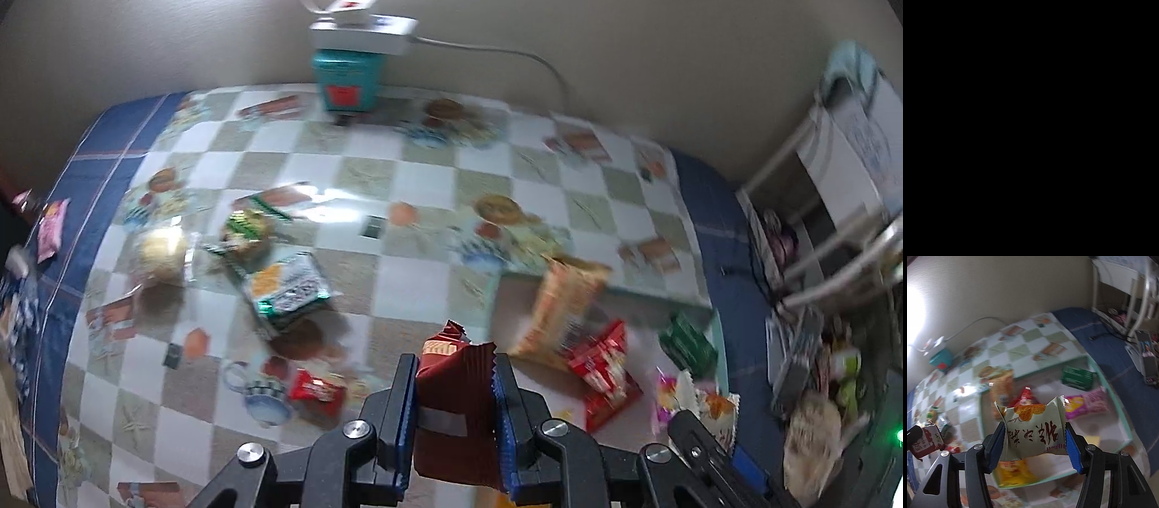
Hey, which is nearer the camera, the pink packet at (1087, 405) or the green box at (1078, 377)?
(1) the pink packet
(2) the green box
(1)
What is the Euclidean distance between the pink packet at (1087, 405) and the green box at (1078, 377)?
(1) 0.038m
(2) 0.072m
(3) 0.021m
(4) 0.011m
(2)
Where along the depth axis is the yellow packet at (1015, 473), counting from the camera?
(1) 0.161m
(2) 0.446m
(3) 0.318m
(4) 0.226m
(1)
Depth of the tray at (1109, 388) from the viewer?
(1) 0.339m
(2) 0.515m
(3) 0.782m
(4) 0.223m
(4)
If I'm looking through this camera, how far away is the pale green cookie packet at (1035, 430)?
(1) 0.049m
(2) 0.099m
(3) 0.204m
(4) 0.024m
(2)
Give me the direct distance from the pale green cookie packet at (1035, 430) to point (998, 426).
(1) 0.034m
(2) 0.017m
(1)
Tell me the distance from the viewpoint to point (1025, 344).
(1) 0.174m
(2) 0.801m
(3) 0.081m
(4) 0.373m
(4)
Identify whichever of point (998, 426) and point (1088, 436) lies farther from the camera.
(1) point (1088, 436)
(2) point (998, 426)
(1)
